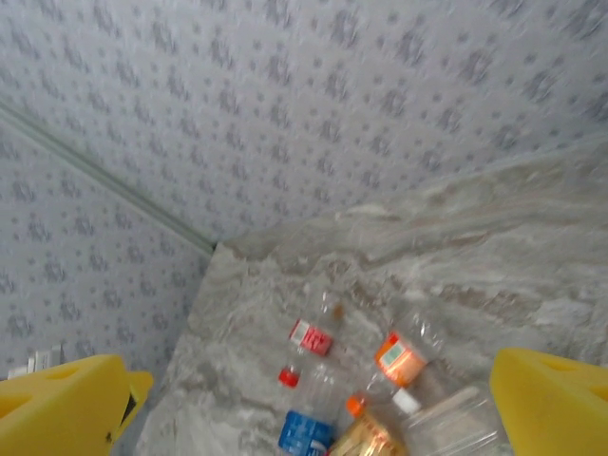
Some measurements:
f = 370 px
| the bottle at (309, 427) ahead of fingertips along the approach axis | 243 millimetres. |
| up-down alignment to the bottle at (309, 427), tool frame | 352 millimetres down. |
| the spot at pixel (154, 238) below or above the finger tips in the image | Above. |
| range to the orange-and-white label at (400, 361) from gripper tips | 379 millimetres. |
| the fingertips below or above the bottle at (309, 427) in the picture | Above. |
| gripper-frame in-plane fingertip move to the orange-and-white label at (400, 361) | 112 millimetres to the right, then 255 millimetres down. |
